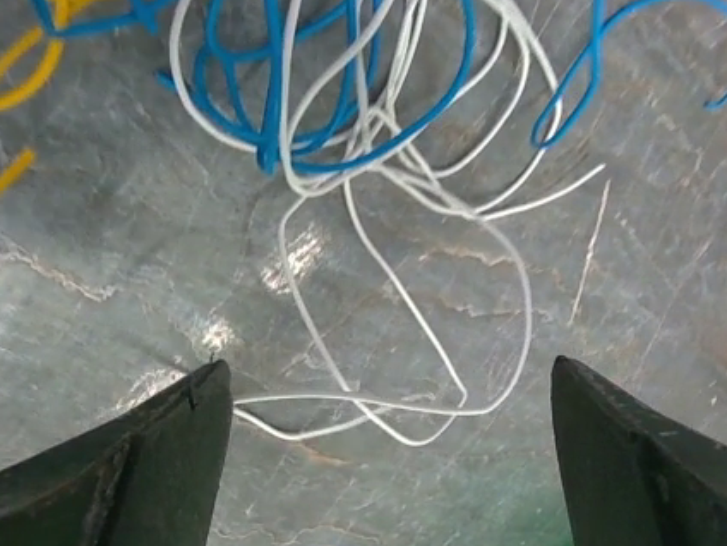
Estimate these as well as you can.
Prompt: From this vantage point, how far off is pixel (x=304, y=539)? Use centimetres. Round it.
Response: roughly 27 centimeters

Prompt: Is pixel (x=702, y=440) less than 20 centimeters from the camera? (yes/no)
Response: yes

Prompt: How much distance lies between pixel (x=590, y=339) and pixel (x=429, y=476), point to point? Use centimetres. Round it.
Response: roughly 10 centimeters

Prompt: Report the depth value at pixel (x=400, y=55). Use centimetres. Round it.
Response: roughly 18 centimeters

Prompt: Nearer to camera: pixel (x=590, y=339), or pixel (x=153, y=423)?
Response: pixel (x=153, y=423)

Prompt: I want to know how far pixel (x=429, y=476) is from the camera. Use centimetres. Round it.
Response: roughly 30 centimeters

